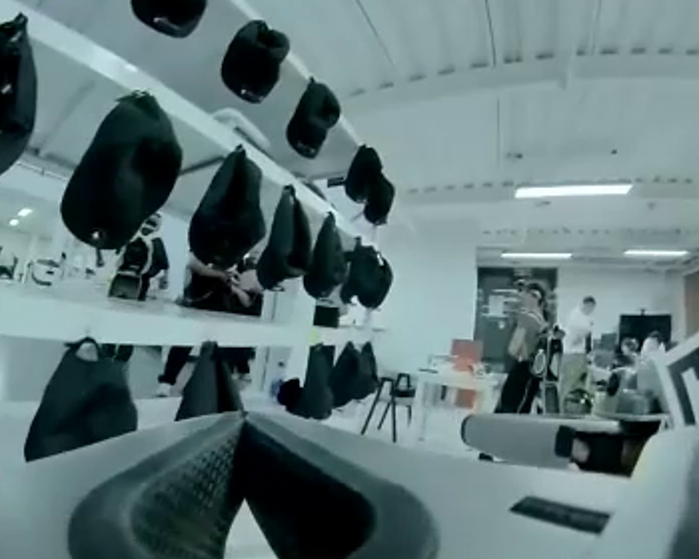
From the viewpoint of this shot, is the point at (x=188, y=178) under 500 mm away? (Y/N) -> N
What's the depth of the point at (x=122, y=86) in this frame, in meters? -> 0.342 m
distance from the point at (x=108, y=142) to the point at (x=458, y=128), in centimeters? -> 311.4 cm
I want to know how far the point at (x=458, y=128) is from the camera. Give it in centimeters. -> 279.7 cm
